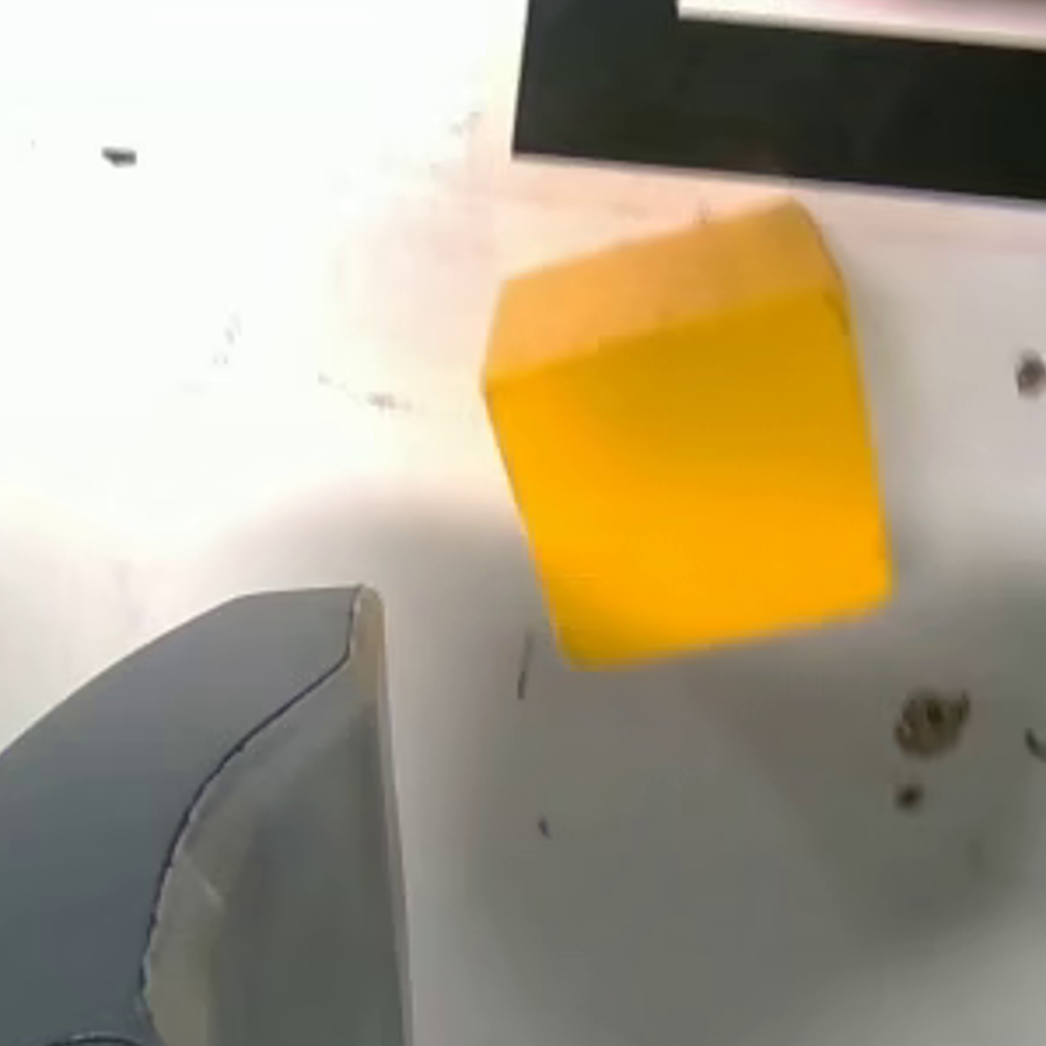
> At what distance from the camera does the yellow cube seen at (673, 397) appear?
149 millimeters
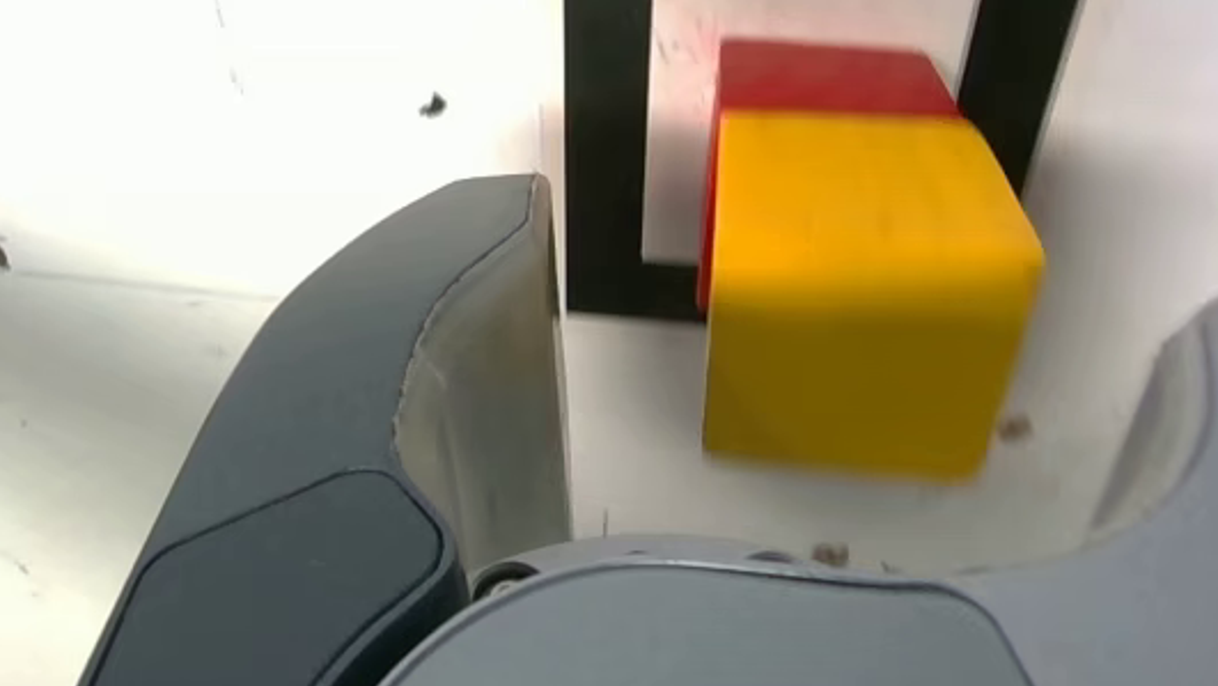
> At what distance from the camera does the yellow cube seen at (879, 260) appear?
114 millimeters
